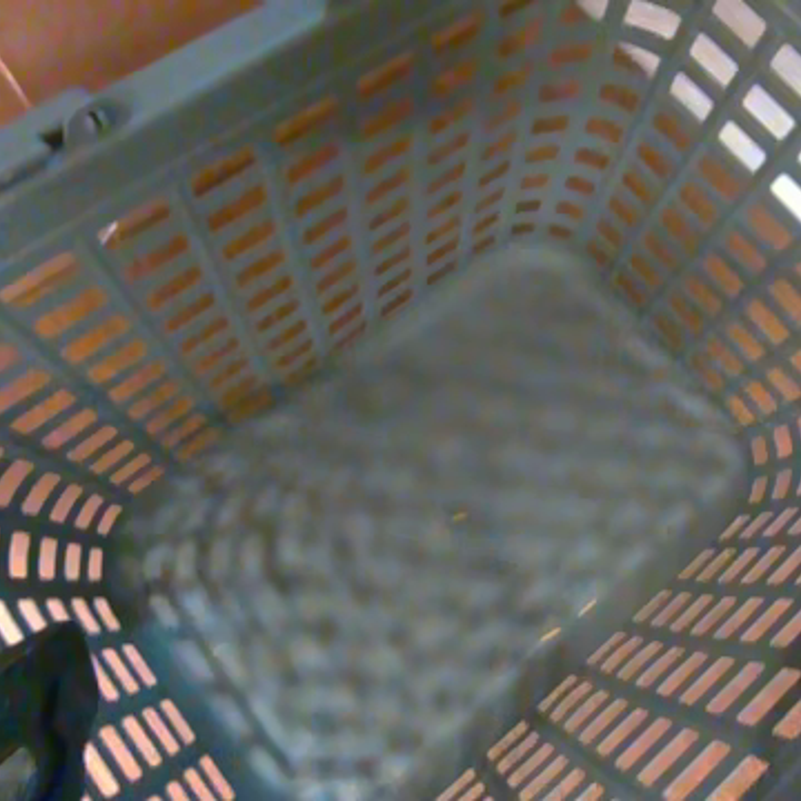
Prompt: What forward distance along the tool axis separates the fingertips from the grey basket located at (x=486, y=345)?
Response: Looks like 14.5 inches.

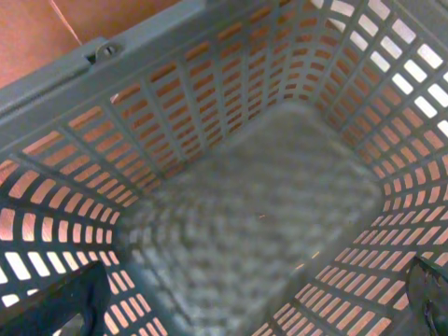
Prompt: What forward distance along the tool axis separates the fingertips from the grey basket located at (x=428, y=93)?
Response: Looks like 9.4 inches.

